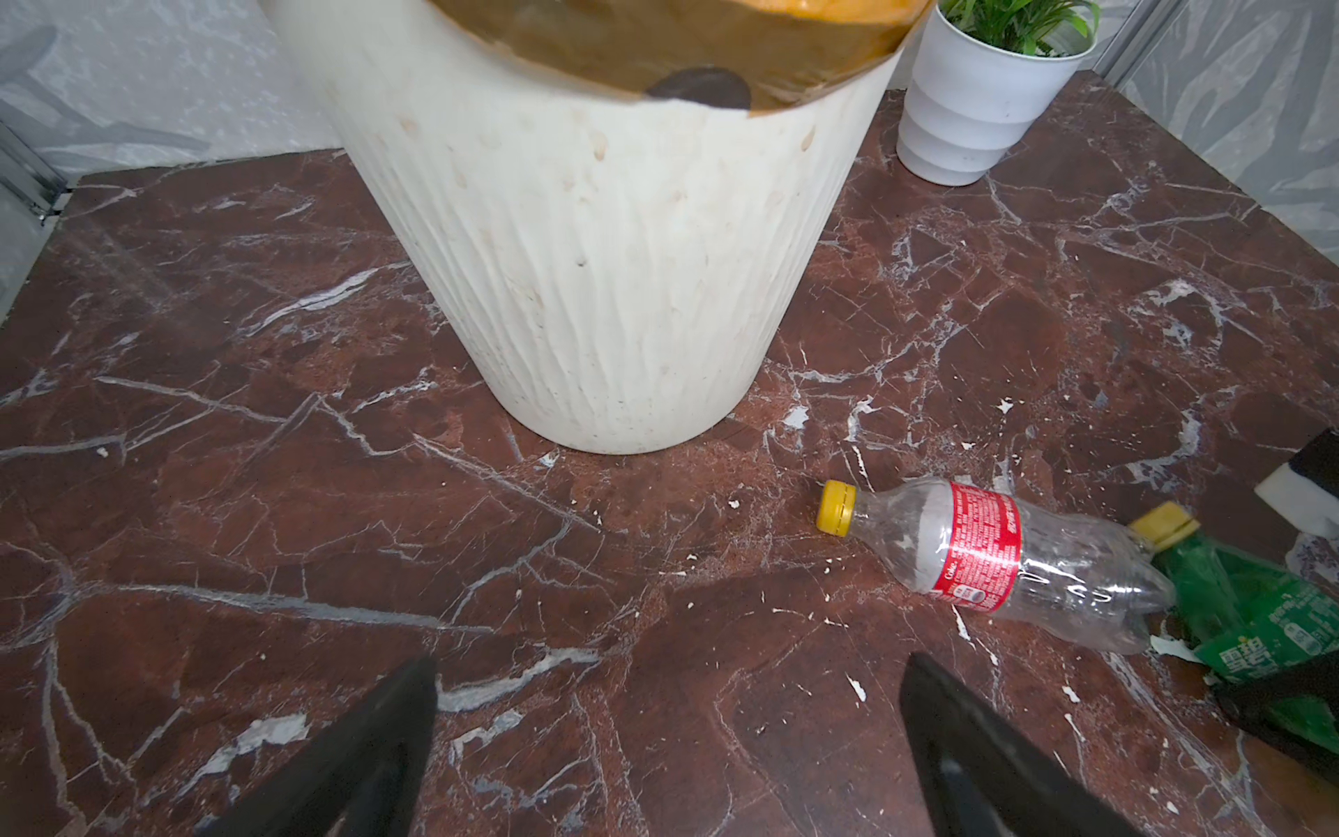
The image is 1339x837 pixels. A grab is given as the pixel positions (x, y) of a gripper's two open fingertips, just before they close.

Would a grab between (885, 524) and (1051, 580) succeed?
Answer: No

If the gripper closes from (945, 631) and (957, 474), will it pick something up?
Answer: Yes

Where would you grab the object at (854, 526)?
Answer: [[986, 643], [991, 483]]

